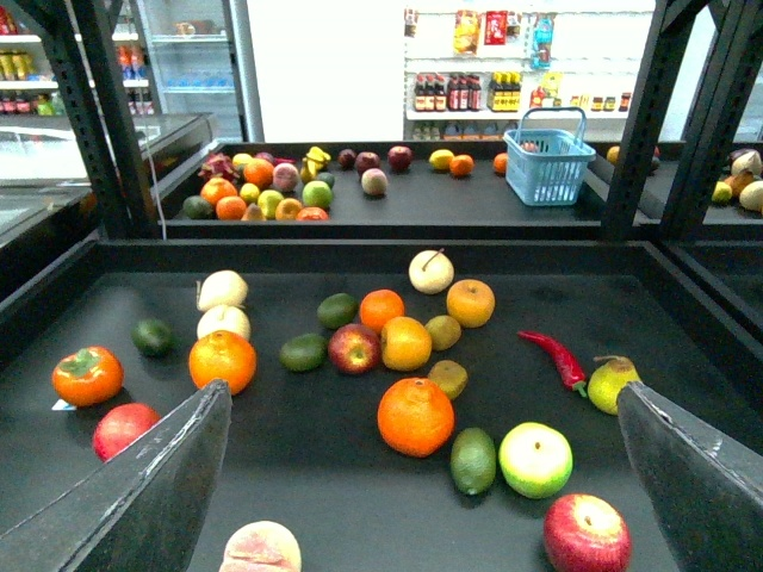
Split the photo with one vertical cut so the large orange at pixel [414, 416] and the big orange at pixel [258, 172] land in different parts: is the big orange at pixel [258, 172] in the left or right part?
left
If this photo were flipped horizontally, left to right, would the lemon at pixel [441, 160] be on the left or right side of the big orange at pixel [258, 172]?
left
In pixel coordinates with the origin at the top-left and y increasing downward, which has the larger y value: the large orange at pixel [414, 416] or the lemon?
the large orange
